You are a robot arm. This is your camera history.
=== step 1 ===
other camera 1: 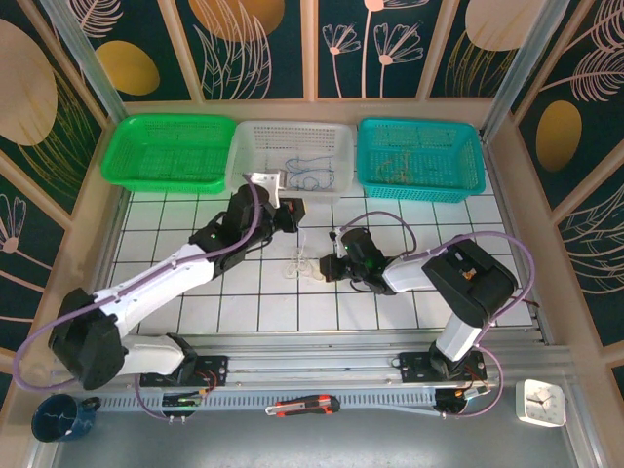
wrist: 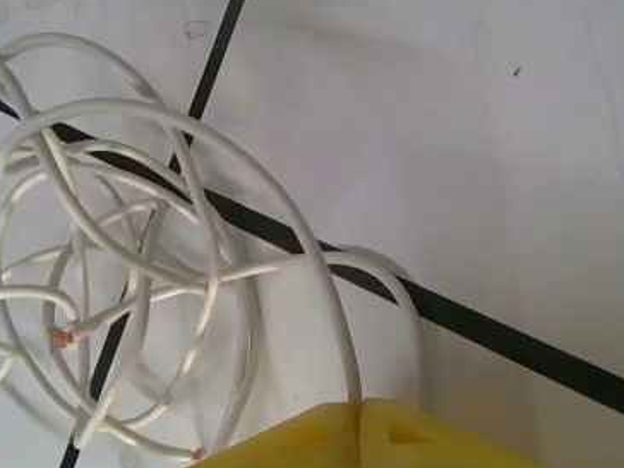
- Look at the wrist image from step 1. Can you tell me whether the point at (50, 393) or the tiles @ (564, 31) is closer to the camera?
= tiles @ (564, 31)
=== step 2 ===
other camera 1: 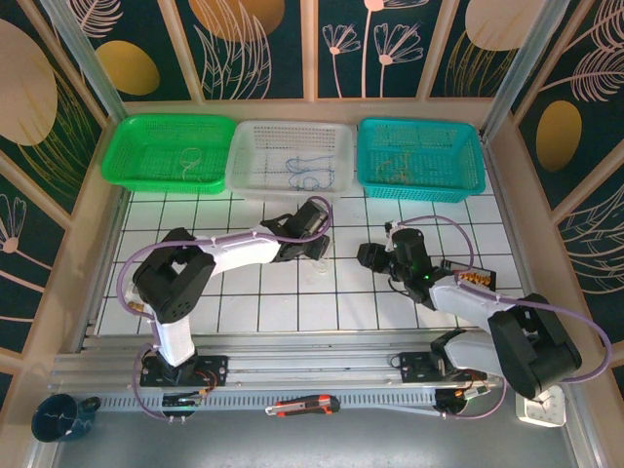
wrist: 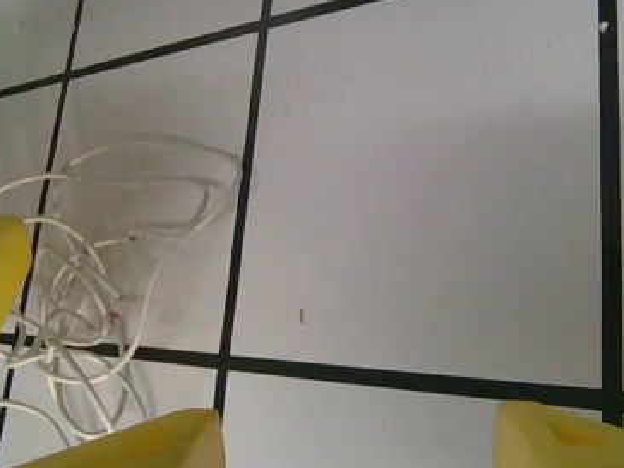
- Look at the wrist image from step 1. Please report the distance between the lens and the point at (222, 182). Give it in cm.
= 12
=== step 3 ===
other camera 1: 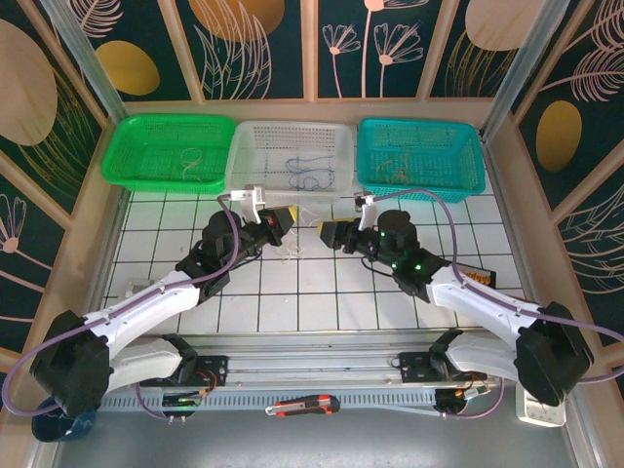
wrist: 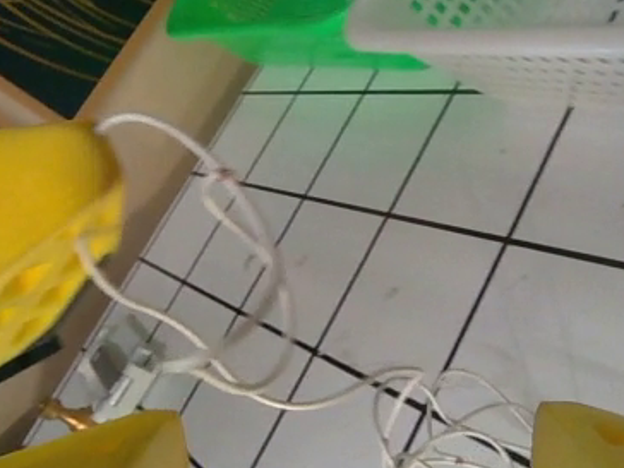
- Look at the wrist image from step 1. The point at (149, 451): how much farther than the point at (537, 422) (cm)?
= 4
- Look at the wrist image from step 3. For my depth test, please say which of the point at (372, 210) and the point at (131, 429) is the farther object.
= point at (372, 210)
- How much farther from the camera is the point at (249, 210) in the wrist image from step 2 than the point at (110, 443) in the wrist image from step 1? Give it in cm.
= 6
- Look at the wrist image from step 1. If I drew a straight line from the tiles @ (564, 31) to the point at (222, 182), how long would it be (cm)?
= 6
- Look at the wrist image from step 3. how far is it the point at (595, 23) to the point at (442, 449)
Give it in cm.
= 26
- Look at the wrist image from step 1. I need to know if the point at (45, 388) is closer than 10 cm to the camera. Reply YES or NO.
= NO
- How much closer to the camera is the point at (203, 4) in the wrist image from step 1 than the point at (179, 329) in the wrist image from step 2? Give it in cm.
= 6
